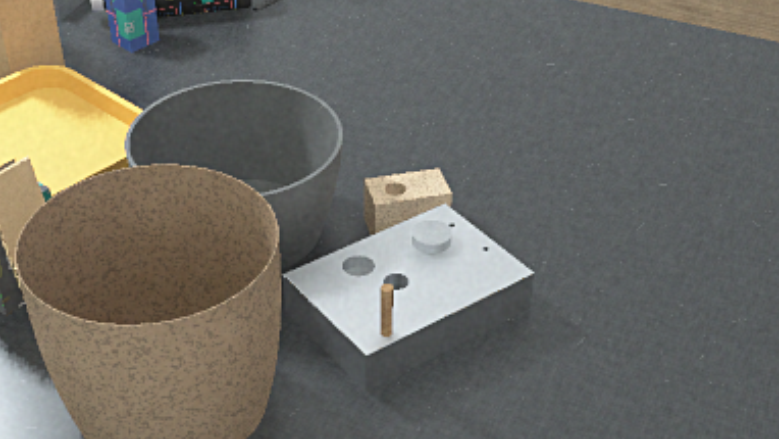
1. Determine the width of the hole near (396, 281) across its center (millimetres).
21
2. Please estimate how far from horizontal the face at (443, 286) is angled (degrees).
0
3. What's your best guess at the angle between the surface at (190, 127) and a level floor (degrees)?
80
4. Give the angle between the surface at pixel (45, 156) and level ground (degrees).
0
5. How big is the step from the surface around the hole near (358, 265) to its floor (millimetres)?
12
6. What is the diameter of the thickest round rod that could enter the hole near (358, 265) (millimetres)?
27
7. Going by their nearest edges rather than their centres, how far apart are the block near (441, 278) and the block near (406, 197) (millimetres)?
6
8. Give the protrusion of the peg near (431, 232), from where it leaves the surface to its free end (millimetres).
9
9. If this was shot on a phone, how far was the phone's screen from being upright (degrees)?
37
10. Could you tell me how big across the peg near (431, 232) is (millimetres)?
34
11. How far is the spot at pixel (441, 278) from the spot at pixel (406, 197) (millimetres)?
110
